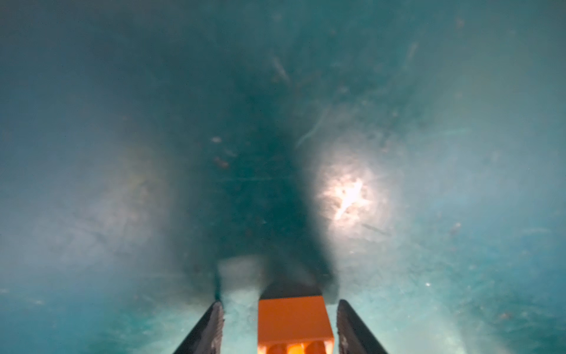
Find the depth of the orange brick seen at (294,325). A rough figure will do.
=> ~0.09 m.
